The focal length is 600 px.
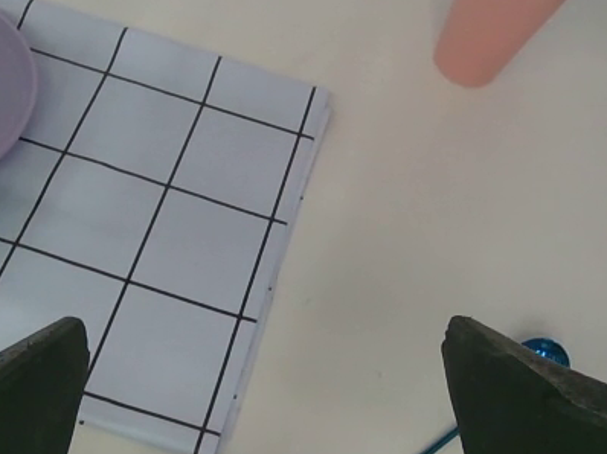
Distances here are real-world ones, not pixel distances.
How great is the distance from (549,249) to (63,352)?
0.446 meters

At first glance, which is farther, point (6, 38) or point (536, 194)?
point (536, 194)

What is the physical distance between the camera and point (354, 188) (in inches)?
18.99

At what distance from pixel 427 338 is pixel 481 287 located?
65 mm

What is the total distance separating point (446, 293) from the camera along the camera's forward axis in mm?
456

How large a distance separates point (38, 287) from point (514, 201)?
0.379m

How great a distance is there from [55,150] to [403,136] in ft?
0.925

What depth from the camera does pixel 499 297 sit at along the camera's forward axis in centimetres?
46.4

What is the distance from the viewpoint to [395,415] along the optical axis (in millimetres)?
405

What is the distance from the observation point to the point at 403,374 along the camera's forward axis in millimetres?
420

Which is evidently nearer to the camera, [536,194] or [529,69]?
[536,194]

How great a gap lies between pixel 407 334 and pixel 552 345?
0.349 feet

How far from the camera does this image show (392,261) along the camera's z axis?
459mm

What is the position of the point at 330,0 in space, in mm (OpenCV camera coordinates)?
(24, -212, 571)

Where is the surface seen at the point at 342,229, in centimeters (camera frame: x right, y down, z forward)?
(3.0, 0.2, 46.3)

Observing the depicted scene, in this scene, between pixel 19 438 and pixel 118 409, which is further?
pixel 118 409

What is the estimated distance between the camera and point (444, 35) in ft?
1.767

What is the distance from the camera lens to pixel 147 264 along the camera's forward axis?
419 millimetres

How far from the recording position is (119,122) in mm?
467

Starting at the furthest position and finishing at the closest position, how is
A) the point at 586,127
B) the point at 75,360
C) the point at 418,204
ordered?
the point at 586,127 > the point at 418,204 > the point at 75,360

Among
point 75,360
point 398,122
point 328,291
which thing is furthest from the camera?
point 398,122

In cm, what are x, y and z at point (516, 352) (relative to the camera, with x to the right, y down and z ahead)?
(4.1, 2.4, 11.5)

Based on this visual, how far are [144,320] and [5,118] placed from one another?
193 mm
